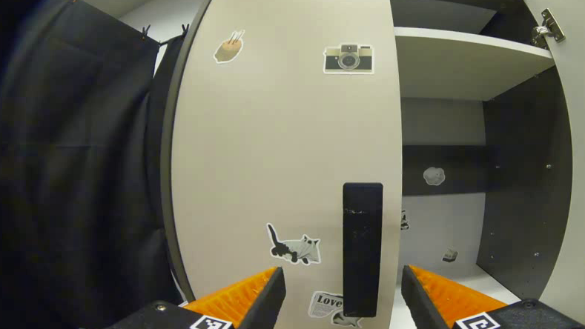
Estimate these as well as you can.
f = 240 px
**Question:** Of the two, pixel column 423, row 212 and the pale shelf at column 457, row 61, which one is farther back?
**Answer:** pixel column 423, row 212

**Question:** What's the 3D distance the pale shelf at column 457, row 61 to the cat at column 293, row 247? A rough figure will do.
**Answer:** 34cm

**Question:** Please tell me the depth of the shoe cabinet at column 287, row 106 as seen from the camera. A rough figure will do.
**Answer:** 22cm

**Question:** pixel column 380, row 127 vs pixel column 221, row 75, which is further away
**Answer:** pixel column 221, row 75

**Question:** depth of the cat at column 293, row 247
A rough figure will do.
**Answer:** 22cm

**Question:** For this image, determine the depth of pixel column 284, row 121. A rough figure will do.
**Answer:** 22cm

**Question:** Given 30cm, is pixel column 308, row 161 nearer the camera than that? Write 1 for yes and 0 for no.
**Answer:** 1

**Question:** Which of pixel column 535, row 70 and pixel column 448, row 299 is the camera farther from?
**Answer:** pixel column 535, row 70

